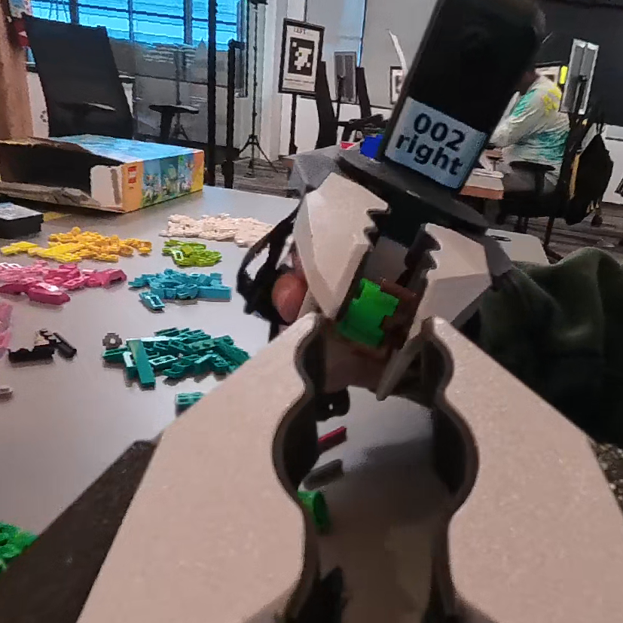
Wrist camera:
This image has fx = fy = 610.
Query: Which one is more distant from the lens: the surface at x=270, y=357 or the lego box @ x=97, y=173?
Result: lego box @ x=97, y=173
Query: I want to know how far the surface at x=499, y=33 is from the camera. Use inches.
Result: 9.8
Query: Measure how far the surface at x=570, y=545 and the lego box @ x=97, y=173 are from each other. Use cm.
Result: 78.7
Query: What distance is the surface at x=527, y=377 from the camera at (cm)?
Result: 30.8
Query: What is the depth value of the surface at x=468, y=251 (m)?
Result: 0.221
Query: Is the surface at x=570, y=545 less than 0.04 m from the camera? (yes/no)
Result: No
